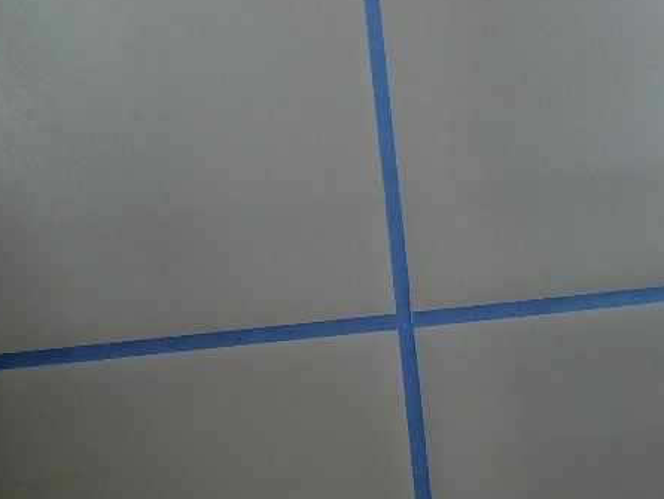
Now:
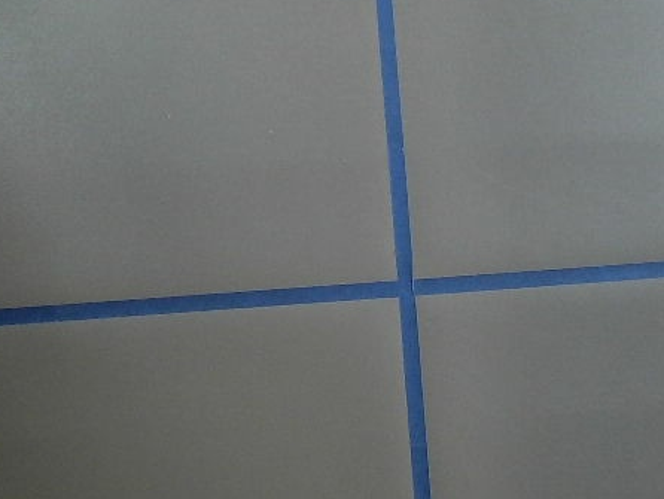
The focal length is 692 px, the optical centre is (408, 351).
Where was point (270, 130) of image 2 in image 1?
[271, 174]
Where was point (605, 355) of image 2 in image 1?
[599, 380]
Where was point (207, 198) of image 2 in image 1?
[213, 241]
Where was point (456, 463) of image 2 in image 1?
[457, 489]
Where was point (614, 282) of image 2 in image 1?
[606, 309]
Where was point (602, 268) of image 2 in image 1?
[594, 296]
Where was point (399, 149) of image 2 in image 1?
[395, 188]
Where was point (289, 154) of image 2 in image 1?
[290, 196]
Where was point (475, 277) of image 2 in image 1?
[471, 308]
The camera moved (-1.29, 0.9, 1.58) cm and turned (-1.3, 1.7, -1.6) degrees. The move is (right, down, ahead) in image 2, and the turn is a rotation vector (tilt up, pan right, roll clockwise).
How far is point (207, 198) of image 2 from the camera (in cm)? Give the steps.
In image 1: (213, 241)
Lens distortion: small
Corrected for the turn = (213, 241) rotated by (1.3, -1.7, 1.6) degrees = (193, 218)
Shift in y = 218 - 198 = 20 px
Pixels from centre = 218 - 351 = -133 px
Depth = (focal length * move down - pixels from centre * move ahead) / shift = (692 * 0.9 - (-133) * 1.58) / 20 = (622.8 - (-210.14)) / 20 = 832.94 / 20 = 41.6 cm
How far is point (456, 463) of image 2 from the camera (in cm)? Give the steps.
In image 1: (457, 489)
Lens distortion: small
Corrected for the turn = (457, 489) rotated by (1.3, -1.7, 1.6) degrees = (433, 474)
Shift in x = 433 - 456 = -23 px
Pixels from centre = 433 - 408 = 25 px
Depth = (focal length * move right - pixels from centre * move ahead) / shift = (692 * (-1.29) - 25 * 1.58) / (-23) = (-892.68 - 39.5) / (-23) = -932.18 / (-23) = 40.5 cm
